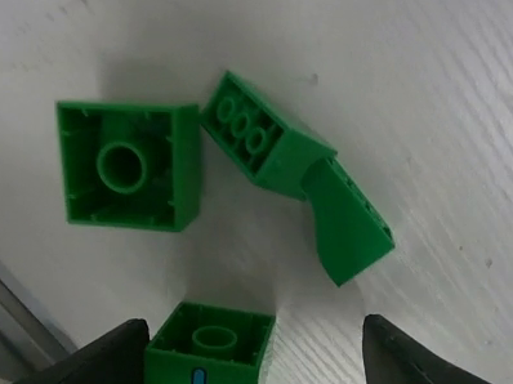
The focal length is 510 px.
### With columns numbered from the left edge, is the column shift that would bring the green lego at (132, 157) to the centre negative or positive?
a) negative b) positive
b) positive

### A point one quarter of the way from the green lego at (132, 157) toward the green brick at (272, 147) lies on which side of the green lego at (132, 157), right or left?
a) left b) right
b) right

